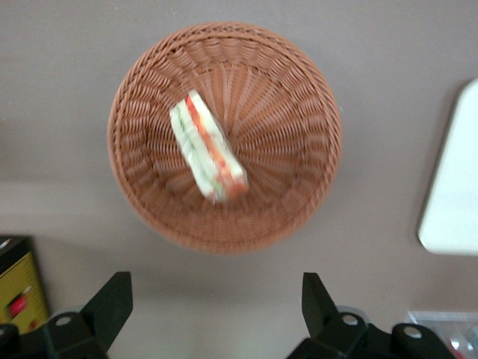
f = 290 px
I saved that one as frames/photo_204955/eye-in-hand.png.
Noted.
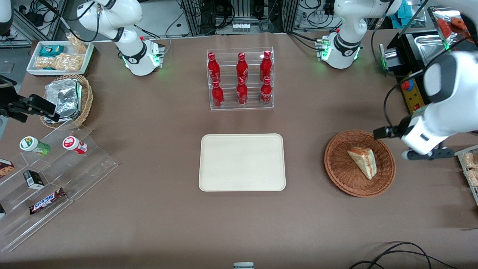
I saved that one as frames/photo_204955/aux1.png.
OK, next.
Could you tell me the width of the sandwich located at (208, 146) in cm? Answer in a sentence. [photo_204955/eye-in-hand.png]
Measured across, the sandwich located at (208, 146) comes to 5.3 cm.
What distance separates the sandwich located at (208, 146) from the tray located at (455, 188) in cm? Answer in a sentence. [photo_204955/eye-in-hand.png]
Between the sandwich located at (208, 146) and the tray located at (455, 188), the distance is 38.8 cm.
